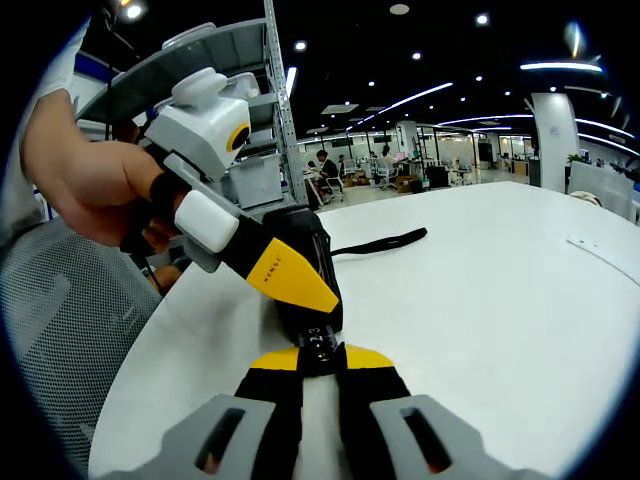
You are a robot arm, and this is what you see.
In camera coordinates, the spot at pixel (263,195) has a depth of 109 cm.
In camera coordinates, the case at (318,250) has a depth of 13 cm.
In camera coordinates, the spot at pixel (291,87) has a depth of 303 cm.
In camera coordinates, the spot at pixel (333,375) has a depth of 11 cm.
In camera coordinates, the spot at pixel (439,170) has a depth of 399 cm.
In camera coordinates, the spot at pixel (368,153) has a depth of 548 cm.
